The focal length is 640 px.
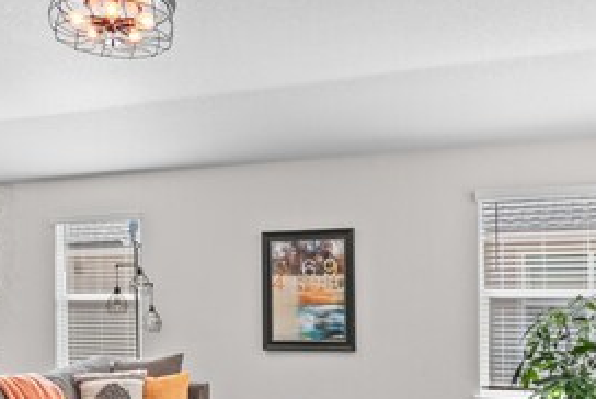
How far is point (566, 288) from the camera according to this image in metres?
4.52

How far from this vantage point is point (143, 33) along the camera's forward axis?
2435 mm

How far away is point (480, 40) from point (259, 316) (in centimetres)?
266

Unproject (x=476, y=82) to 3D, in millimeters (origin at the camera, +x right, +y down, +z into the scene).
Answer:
(1026, -650, 3943)

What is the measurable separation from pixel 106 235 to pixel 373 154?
7.98ft

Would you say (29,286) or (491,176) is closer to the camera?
(491,176)

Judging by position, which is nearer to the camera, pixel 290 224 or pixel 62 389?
pixel 62 389

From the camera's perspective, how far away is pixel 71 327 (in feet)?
18.4

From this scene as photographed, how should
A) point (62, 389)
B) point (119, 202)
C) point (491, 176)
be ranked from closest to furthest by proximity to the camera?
point (62, 389), point (491, 176), point (119, 202)

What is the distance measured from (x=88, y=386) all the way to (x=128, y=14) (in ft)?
8.68

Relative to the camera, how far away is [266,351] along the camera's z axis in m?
5.02

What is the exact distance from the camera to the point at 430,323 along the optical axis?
470 cm

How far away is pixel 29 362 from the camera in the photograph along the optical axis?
565cm

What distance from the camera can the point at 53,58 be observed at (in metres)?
3.62

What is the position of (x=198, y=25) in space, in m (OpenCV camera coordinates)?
(-0.49, -0.81, 3.22)

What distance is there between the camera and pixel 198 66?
12.3 ft

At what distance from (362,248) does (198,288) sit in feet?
4.62

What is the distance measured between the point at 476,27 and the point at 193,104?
6.11 ft

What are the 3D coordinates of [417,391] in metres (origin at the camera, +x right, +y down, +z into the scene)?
(0.88, 1.43, 4.65)

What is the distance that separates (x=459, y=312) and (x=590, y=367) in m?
0.98

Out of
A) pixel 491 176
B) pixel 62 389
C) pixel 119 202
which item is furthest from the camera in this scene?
pixel 119 202

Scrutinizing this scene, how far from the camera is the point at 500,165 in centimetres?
472

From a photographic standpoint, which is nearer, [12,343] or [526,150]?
[526,150]
